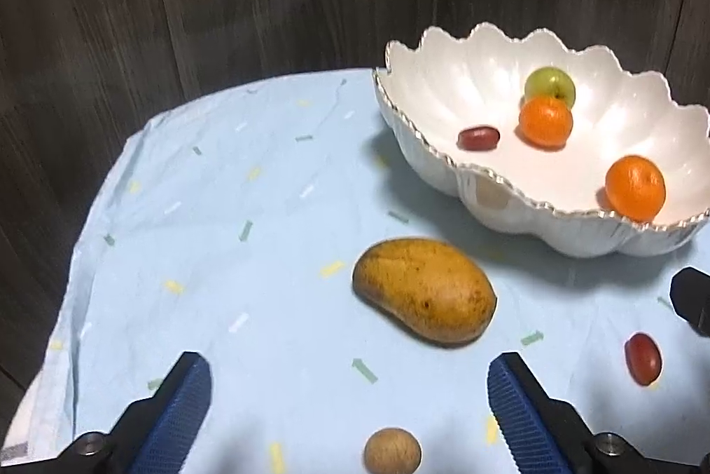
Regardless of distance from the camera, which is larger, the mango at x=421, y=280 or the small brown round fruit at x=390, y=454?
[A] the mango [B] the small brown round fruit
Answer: [A] the mango
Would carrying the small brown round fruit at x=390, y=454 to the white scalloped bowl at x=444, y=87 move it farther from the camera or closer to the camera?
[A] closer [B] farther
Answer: [B] farther
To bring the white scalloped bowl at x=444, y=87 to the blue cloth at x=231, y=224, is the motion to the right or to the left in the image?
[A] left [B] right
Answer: [A] left
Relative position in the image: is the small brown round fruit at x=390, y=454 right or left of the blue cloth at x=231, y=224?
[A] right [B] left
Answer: [A] right
